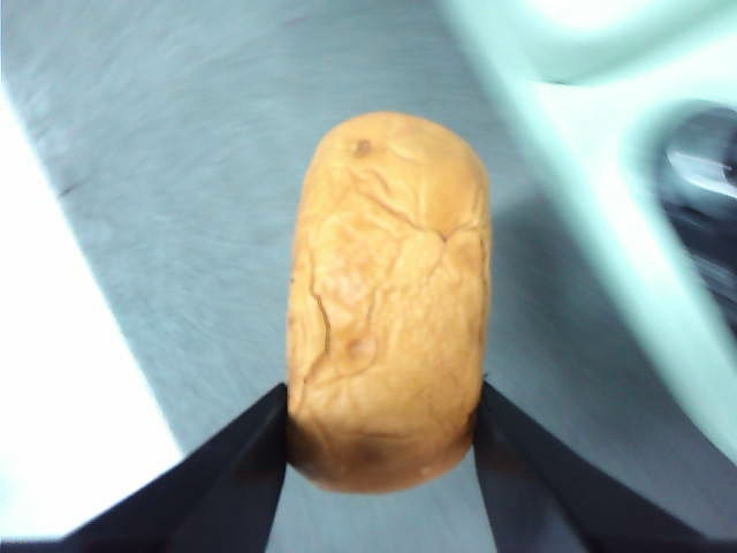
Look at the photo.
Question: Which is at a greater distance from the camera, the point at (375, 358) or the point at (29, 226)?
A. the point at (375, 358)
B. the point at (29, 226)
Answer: B

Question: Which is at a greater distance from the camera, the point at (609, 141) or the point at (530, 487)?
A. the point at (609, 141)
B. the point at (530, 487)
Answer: A

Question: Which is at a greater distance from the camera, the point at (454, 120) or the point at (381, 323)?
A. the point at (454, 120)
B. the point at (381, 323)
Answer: A

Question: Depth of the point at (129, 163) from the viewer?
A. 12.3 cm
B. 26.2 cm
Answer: B

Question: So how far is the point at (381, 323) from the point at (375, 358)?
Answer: 0.7 cm

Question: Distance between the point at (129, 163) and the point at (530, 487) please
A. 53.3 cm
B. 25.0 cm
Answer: B

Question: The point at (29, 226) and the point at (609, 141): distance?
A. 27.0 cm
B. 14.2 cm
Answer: A

